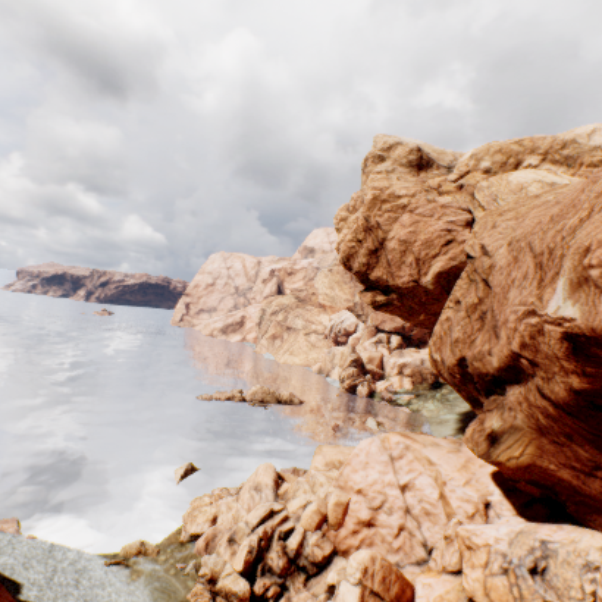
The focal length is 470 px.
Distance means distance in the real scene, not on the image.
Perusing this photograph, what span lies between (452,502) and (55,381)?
64891 mm

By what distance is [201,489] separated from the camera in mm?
42784

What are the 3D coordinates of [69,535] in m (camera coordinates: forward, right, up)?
(32.57, -17.04, -17.20)

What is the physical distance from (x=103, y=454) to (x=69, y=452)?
134 inches

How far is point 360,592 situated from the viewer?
23940mm

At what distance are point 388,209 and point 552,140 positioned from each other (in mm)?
20228

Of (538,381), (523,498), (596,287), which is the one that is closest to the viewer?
(596,287)

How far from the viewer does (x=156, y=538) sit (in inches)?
1340

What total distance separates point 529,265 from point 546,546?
12173 mm

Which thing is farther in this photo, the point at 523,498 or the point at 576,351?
the point at 523,498

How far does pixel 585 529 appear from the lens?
22031 mm

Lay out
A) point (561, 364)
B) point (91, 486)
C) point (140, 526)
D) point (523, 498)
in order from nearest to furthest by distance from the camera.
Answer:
point (561, 364) < point (523, 498) < point (140, 526) < point (91, 486)

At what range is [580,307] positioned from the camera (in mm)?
17552

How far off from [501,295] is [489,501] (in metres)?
11.9

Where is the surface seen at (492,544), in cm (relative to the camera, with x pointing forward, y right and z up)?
(2378, 892, -1161)

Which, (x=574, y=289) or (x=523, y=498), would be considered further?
(x=523, y=498)

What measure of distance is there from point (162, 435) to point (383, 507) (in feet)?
109

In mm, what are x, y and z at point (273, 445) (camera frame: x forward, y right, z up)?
(56853, -3627, -17538)

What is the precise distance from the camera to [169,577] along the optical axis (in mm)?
29116

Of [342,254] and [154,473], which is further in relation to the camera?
[342,254]

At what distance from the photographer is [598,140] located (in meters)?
58.0

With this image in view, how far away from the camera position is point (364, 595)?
78.9ft

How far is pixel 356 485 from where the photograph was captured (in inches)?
1208
